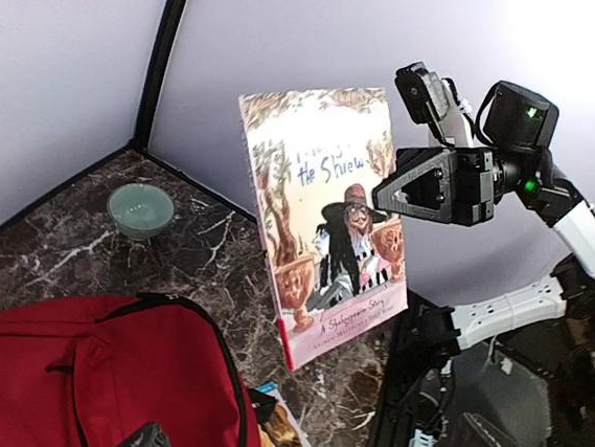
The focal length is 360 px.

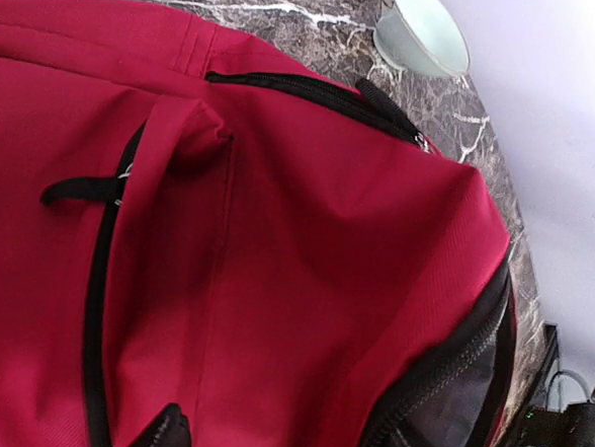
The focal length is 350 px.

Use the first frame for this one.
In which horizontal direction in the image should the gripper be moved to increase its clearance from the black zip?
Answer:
right
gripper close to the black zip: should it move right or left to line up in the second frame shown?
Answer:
right
